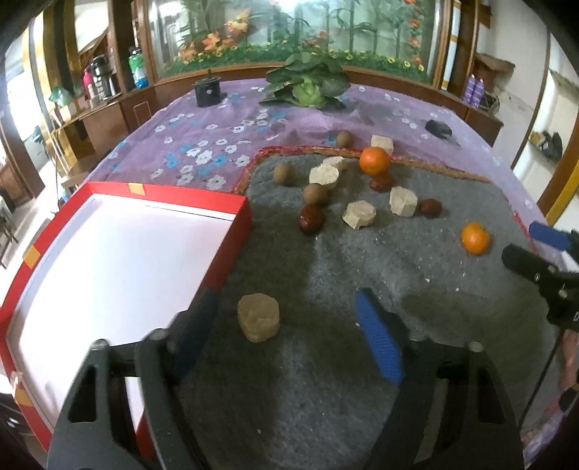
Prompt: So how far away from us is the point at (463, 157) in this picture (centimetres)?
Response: 30.9 cm

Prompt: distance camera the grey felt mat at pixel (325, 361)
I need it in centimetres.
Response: 11.7 cm

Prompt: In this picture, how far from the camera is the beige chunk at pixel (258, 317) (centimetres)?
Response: 12.2 cm

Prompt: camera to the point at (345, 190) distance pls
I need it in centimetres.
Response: 21.3 cm

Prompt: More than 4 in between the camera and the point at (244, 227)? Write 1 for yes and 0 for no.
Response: 1

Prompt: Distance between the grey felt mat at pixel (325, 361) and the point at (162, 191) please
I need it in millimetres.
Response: 200 mm

